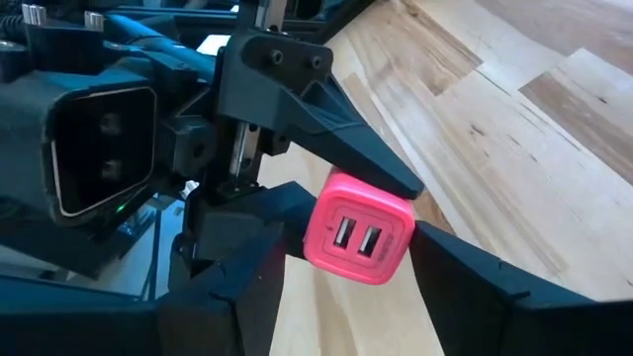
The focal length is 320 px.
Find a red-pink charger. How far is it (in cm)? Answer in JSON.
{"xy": [361, 226], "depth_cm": 10.5}
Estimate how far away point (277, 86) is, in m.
0.11
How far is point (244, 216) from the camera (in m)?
0.14
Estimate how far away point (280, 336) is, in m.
0.25
